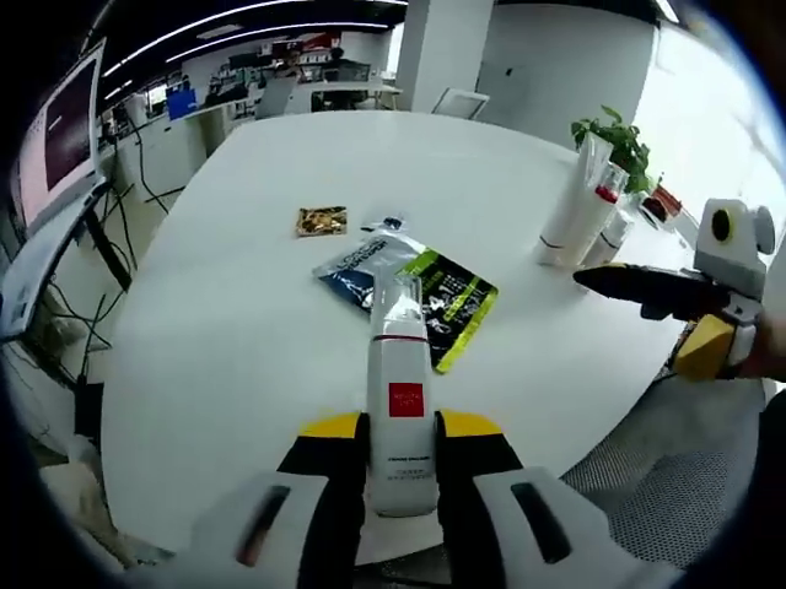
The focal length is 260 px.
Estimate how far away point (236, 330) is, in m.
0.20
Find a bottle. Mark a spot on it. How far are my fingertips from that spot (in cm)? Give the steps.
Where the fingertips would meet: at (394, 393), depth ≈ 12.4 cm
Bottle: at (399, 393), depth ≈ 10.2 cm
Ahead = object depth - fingertip depth = 10.2 - 12.4 = -2.2 cm
Right of the fingertips ≈ 0.3 cm
Down from the fingertips ≈ -0.9 cm
Straight-line distance = sqrt(ahead^2 + right^2 + down^2) = sqrt((-2.2)^2 + 0.3^2 + (-0.9)^2) = 2.4 cm
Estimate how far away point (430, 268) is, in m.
0.28
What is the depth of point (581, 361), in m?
0.22
